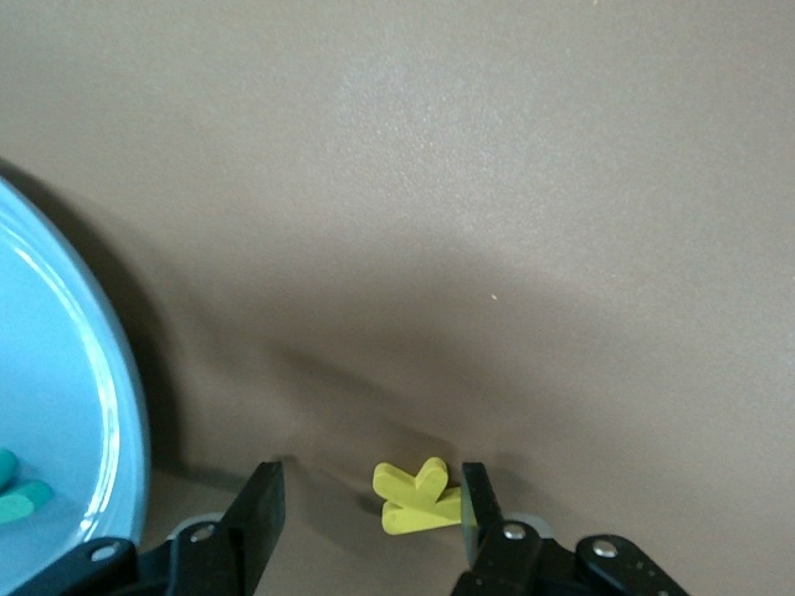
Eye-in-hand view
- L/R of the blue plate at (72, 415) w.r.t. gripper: left
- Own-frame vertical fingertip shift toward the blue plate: up
